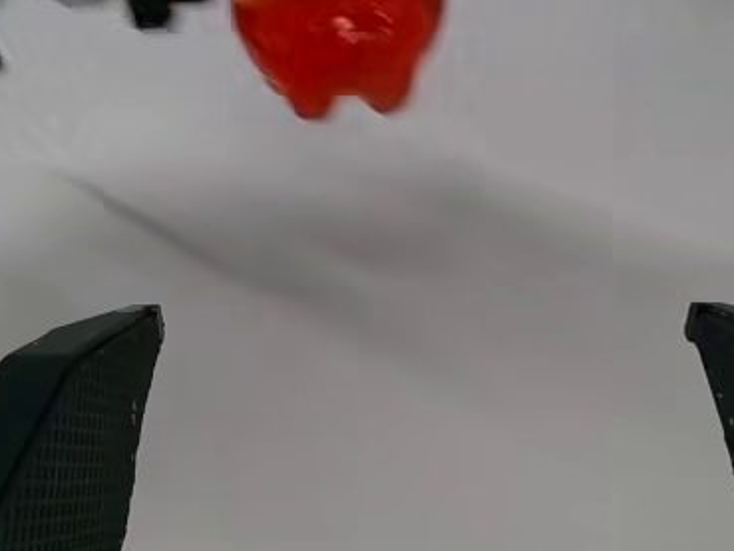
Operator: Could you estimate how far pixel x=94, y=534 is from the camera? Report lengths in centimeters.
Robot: Approx. 7.7 cm.
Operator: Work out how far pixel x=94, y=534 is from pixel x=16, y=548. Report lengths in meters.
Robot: Approx. 0.015 m.
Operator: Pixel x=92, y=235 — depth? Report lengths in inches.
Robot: Approx. 16.0 in.
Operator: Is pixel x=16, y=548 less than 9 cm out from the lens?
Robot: Yes.
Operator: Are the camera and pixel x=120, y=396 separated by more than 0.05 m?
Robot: Yes.
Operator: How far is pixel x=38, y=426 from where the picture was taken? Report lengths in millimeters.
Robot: Approx. 67 mm.
